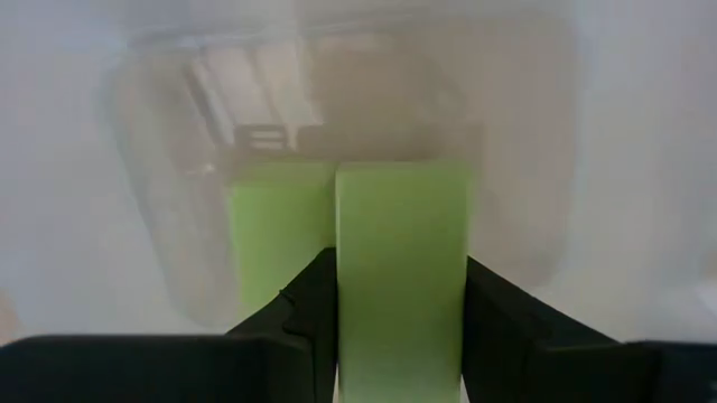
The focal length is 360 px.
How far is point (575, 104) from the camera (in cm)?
14.7
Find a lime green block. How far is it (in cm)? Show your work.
Pixel: (401, 199)
Edge pixels: (338, 282), (464, 282)
Apparent size = 464 - 338 = 126 px
True size ≈ 2.9 cm
Distance from the camera = focal length × true size / apparent size = 360 × 2.9 / 126 = 8.3 cm
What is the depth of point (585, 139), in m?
0.15
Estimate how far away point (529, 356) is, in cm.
5.8
